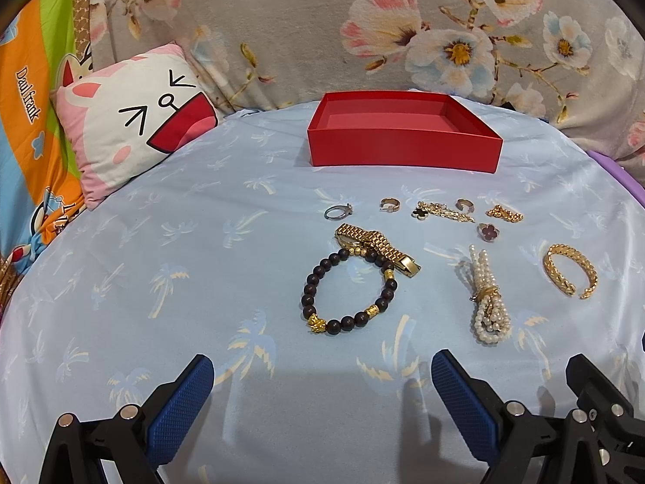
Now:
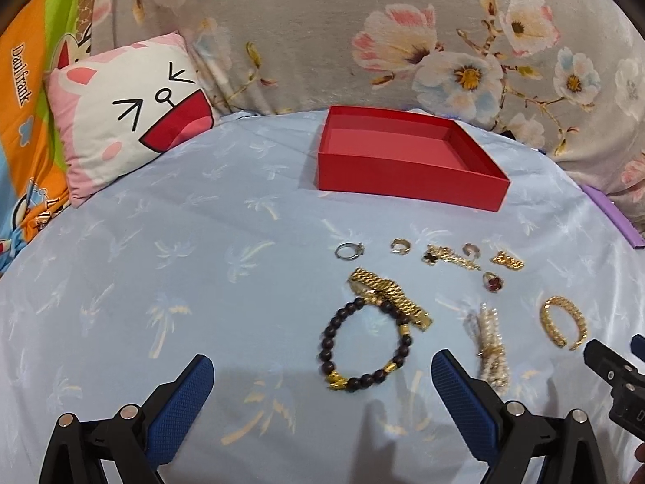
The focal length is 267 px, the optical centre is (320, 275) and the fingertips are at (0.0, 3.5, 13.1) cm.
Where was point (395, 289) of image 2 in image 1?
[379, 239]
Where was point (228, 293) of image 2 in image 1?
[223, 258]
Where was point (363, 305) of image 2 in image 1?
[348, 256]
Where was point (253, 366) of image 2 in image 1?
[239, 316]
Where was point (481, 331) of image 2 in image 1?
[474, 276]
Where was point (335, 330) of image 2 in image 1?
[318, 279]
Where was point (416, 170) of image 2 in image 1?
[406, 136]
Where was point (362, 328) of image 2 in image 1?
[346, 276]
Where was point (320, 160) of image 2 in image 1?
[310, 137]
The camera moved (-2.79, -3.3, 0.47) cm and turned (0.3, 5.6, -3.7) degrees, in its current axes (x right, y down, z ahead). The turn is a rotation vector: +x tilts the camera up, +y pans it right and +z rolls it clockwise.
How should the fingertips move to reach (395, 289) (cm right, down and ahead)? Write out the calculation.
Match in image 1: (379, 239)
Lens distortion: small
Corrected for the turn = (379, 239) rotated by (-0.3, -5.6, 3.7) degrees = (354, 244)
Parallax in y = 244 − 289 = -45 px
Pixels from centre = 244 − 275 = -31 px
Depth = (focal length × move down − pixels from centre × move ahead) / parallax = (267 × (-3.3) − (-31) × 0.47) / (-45) = (-881.1 − (-14.57)) / (-45) = -866.53 / (-45) = 19.3 cm
Right of the camera = (x − centre x) × depth / focal length = (395 − 320) × 19.3 / 267 = 5.4 cm
Down from the camera = (y − centre y) × depth / focal length = (289 − 275) × 19.3 / 267 = 1.0 cm
Offset = (right, down, depth) − fingertips = (5.4, 1.0, 19.3) − (0.0, 3.5, 13.1) = (5.4, -2.5, 6.2) cm
Between the fingers? no
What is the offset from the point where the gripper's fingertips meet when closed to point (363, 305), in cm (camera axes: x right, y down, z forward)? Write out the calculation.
Match in image 1: (348, 256)
Lens distortion: small
Corrected for the turn = (348, 256) rotated by (-0.3, -5.6, 3.7) degrees = (323, 259)
Parallax in y = 259 − 305 = -46 px
Pixels from centre = 259 − 275 = -16 px
Depth = (focal length × move down − pixels from centre × move ahead) / parallax = (267 × (-3.3) − (-16) × 0.47) / (-46) = (-881.1 − (-7.52)) / (-46) = -873.58 / (-46) = 19.0 cm
Right of the camera = (x − centre x) × depth / focal length = (363 − 320) × 19.0 / 267 = 3.1 cm
Down from the camera = (y − centre y) × depth / focal length = (305 − 275) × 19.0 / 267 = 2.1 cm
Offset = (right, down, depth) − fingertips = (3.1, 2.1, 19.0) − (0.0, 3.5, 13.1) = (3.1, -1.4, 5.9) cm
Between the fingers? no
